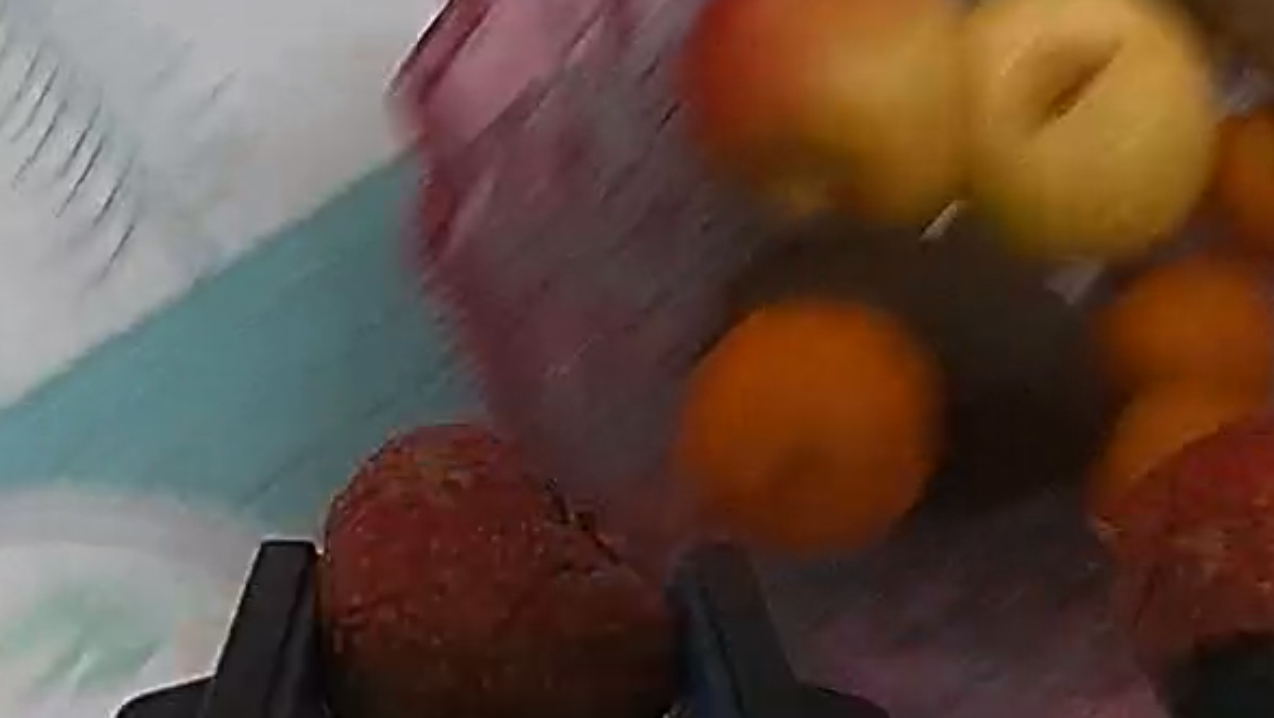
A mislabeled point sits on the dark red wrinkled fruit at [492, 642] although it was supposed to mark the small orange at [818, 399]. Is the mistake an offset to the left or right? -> left
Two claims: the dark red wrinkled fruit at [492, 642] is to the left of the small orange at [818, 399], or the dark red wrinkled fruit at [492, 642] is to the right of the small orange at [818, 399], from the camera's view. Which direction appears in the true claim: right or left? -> left
